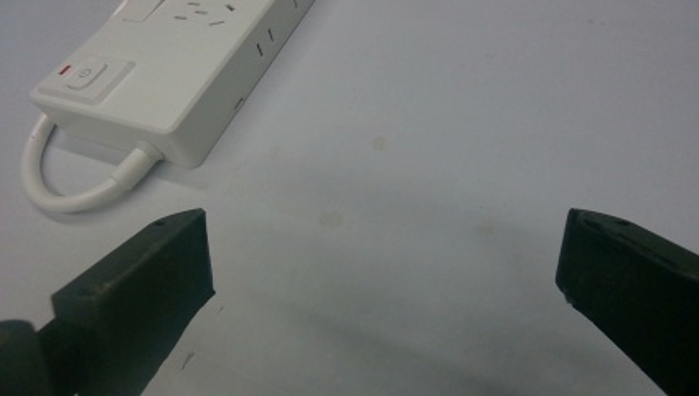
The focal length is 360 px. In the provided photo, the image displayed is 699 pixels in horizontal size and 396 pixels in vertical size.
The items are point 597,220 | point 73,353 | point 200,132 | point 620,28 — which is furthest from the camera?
point 620,28

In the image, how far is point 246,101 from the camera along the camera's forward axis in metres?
0.182

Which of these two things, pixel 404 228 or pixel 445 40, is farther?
pixel 445 40

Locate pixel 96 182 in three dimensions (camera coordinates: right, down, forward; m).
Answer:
(-0.117, -0.007, 0.165)

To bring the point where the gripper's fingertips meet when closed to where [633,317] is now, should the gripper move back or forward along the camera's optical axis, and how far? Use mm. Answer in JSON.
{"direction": "back", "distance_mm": 42}

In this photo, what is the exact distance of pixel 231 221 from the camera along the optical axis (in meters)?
0.145

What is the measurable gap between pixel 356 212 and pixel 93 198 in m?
0.110

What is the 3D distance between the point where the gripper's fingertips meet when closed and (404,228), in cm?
2.6

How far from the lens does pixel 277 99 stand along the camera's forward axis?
179 millimetres

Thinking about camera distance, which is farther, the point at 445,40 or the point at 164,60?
the point at 445,40

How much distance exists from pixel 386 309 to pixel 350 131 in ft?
0.266

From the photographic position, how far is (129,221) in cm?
15.1

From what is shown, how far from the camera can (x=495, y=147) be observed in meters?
0.150

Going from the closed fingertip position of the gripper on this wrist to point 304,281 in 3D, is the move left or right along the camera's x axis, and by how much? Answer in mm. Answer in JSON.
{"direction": "left", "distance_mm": 25}

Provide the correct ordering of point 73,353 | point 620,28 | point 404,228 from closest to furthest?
point 73,353, point 404,228, point 620,28

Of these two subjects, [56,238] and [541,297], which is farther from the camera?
[56,238]

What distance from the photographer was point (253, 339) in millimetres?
119

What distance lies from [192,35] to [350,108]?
0.284 ft

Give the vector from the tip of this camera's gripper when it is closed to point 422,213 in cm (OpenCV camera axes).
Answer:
(1.9, 0.0, 2.5)

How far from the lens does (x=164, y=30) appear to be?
182mm

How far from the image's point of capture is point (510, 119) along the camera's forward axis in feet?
0.516

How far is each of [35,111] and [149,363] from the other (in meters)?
0.206

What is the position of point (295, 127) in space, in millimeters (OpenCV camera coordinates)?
(-25, -33, 168)

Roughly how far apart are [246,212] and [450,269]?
0.083 meters

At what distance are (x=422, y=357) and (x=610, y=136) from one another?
119 mm

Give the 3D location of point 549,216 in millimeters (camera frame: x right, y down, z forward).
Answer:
(74, 7, 131)

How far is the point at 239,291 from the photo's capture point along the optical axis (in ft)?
0.424
